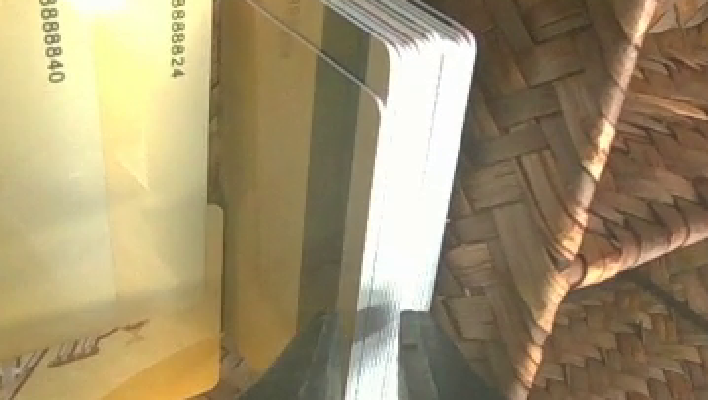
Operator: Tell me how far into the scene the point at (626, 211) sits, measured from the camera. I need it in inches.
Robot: 6.4in
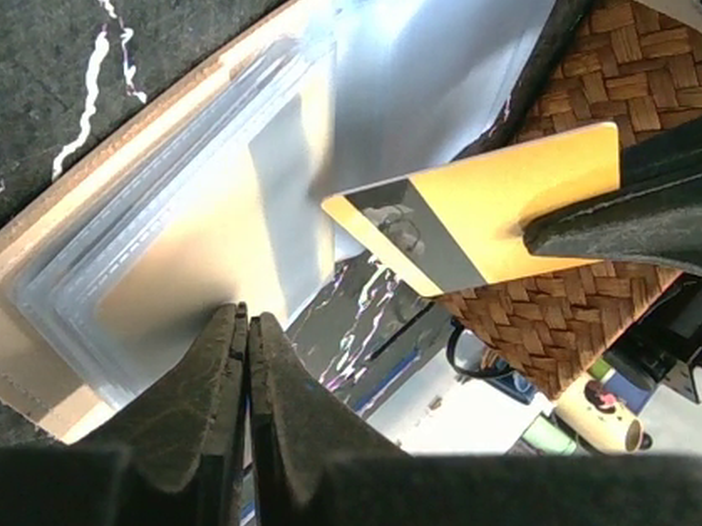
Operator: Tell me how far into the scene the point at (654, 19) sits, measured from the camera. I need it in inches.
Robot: 9.5in
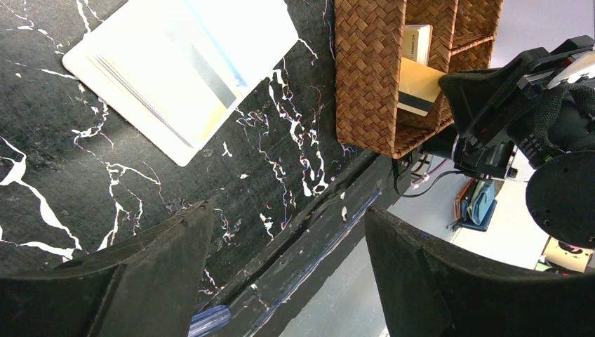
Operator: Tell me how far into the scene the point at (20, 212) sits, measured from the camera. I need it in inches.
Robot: 7.1in
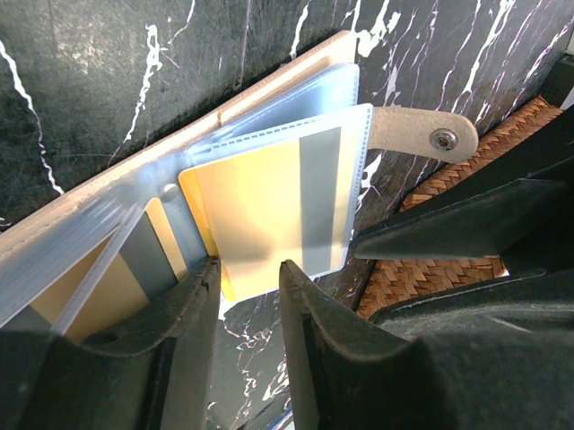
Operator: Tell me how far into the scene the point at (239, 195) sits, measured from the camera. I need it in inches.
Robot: 4.7in
